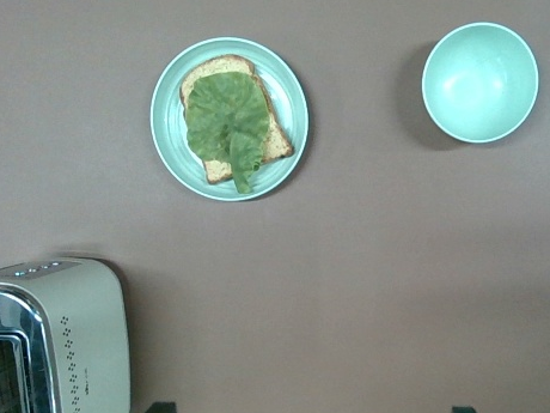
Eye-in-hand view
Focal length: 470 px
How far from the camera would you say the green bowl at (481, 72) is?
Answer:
About 22.5 in.
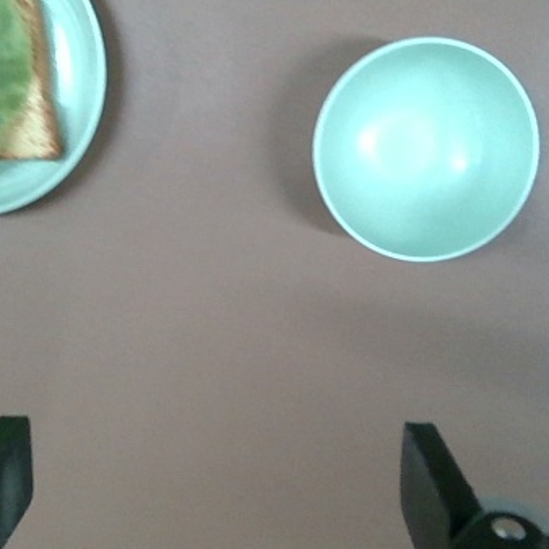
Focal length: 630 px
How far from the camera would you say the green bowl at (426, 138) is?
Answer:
About 16.5 in.
